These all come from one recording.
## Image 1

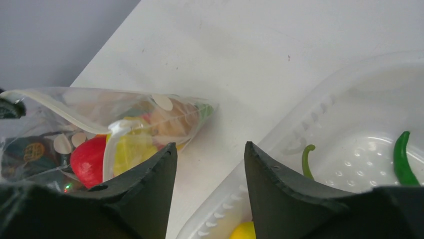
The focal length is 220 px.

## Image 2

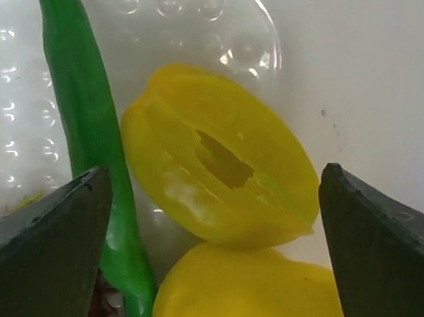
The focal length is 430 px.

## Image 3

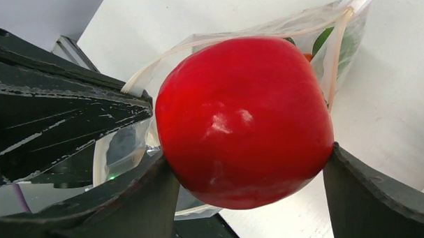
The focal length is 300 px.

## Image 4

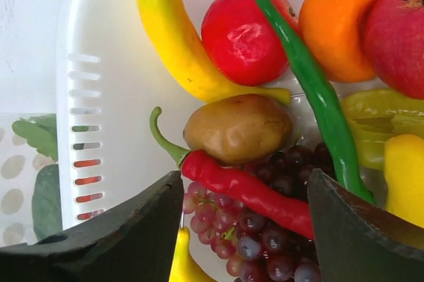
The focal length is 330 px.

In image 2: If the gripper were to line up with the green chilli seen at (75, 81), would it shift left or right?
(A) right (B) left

B

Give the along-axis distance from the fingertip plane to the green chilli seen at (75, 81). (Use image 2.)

2.6 centimeters

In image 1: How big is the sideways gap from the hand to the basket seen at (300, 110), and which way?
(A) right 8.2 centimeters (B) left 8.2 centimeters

A

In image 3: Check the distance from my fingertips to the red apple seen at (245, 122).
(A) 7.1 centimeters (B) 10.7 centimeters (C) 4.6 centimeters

C

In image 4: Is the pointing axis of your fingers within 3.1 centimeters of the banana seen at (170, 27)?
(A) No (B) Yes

A

